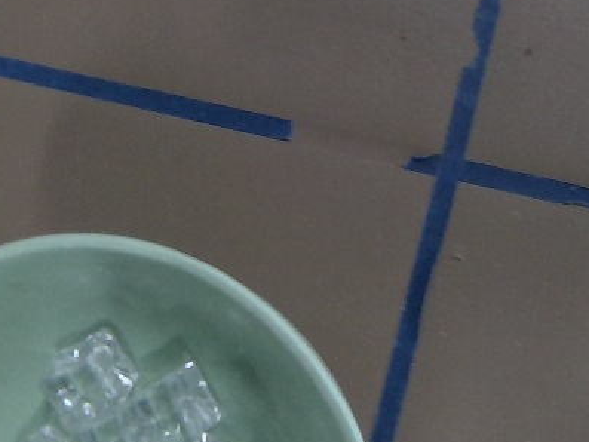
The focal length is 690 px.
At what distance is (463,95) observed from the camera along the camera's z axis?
0.975ft

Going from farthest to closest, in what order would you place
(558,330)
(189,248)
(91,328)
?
1. (189,248)
2. (558,330)
3. (91,328)

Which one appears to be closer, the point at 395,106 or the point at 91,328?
the point at 91,328

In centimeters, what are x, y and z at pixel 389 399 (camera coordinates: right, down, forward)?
(4.1, 7.7, 30.2)

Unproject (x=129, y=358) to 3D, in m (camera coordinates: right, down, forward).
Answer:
(-0.049, 0.040, 0.209)

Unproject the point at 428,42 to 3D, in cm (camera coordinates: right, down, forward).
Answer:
(6.0, -8.0, 29.9)

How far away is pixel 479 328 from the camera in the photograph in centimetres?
29.7

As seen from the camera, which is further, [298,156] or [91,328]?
[298,156]

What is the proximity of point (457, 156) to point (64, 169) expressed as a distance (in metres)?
0.180

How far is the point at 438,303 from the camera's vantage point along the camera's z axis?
0.981ft

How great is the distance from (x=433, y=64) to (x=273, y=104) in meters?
0.074

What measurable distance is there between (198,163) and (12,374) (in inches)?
5.35

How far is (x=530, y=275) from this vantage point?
0.294 meters

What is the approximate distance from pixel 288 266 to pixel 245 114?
71 millimetres

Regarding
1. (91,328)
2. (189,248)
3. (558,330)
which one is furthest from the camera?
(189,248)

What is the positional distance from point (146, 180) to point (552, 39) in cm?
19.3

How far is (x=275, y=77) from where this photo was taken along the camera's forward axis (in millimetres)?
309

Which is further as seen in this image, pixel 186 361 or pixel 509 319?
pixel 509 319

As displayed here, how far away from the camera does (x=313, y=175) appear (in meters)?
0.306

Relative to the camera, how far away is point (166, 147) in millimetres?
315

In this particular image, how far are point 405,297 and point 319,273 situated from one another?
1.53 inches

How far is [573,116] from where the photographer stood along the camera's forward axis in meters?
0.291

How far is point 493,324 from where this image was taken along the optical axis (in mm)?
296
